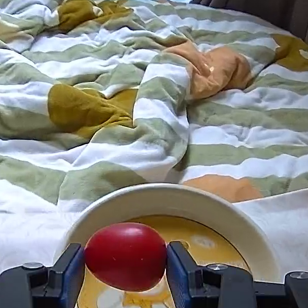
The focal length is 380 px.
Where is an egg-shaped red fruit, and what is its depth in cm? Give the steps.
Pixel: (124, 247)
Edges: (125, 223), (125, 291)
Size in pixels = 291 - 223 = 68 px
Physical size ~ 2.6 cm
Depth = focal length * physical size / size in pixels = 380 * 2.6 / 68 = 14.5 cm
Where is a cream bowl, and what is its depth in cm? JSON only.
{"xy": [167, 191], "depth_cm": 35.9}
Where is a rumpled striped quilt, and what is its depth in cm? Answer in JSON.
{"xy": [25, 96], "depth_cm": 70.0}
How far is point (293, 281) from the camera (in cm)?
9.4
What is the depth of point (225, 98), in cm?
85.5
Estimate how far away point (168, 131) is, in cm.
66.0
